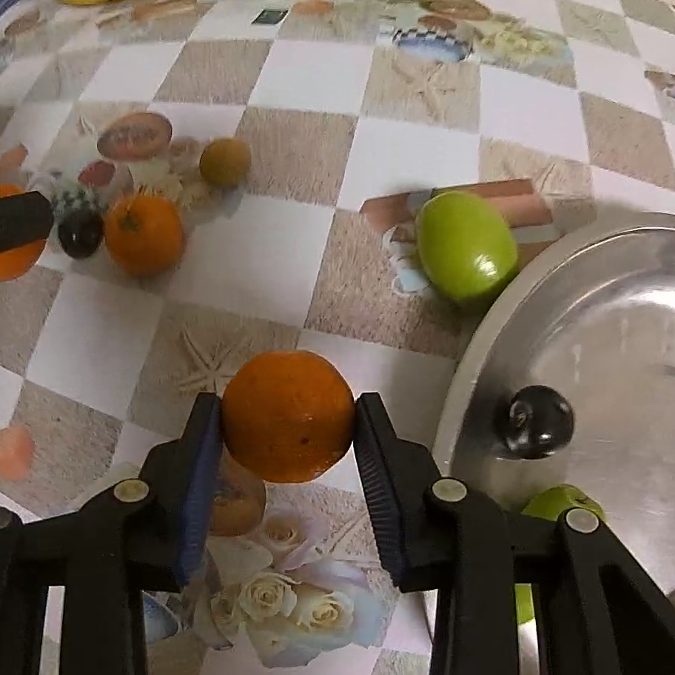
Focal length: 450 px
Which way would a fan aimed from the green fruit at <464, 240> at the small tan fruit at <226, 163> push the air, right or left as seen by the camera? -> left
Once the photo is flipped left to right, which side of the frame holds the green fruit at <464, 240>, right or left? -> left
